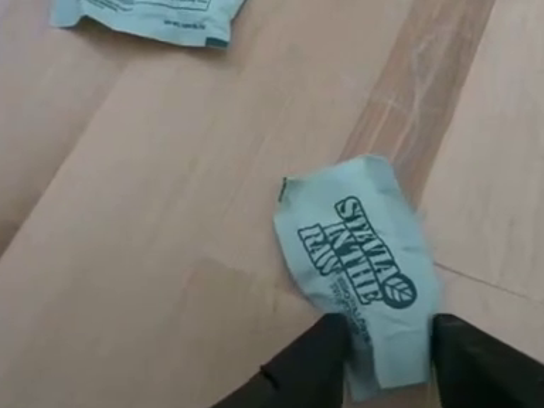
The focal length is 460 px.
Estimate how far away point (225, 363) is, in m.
0.108
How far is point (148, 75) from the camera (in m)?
0.131
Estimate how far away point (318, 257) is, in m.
0.110
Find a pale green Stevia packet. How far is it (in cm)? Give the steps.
Pixel: (361, 258)
Edges: (327, 166), (400, 387)
Span in the image = sqrt((400 - 327)^2 + (387 - 166)^2) = 233 px
Physical span: about 5.6 cm
Depth = focal length * physical span / span in the image = 460 * 5.6 / 233 = 11.1 cm
